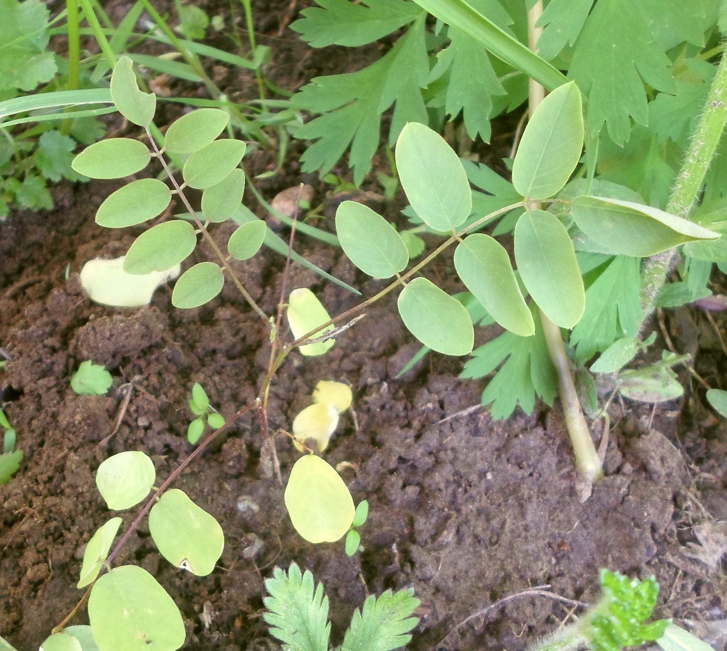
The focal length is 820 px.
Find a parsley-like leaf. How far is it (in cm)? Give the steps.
Position in the image: (364, 105)
Edge pixels: (301, 161), (425, 50)
Apparent size = sqrt((425 - 301)**2 + (161 - 50)**2) = 166 px
Real size ~ 5.0 cm
Distance from the camera = focal length * real size / apparent size = 820 * 5.0 / 166 = 24.7 cm
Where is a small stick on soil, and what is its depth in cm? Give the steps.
Position in the image: (510, 598)
Edge pixels: (437, 645), (588, 604)
Apparent size = sqrt((588 - 437)**2 + (645 - 604)**2) = 156 px
Real size ~ 4.1 cm
Distance from the camera = focal length * real size / apparent size = 820 * 4.1 / 156 = 21.6 cm
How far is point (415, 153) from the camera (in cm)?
16.4
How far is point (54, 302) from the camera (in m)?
0.235
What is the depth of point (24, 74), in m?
0.237
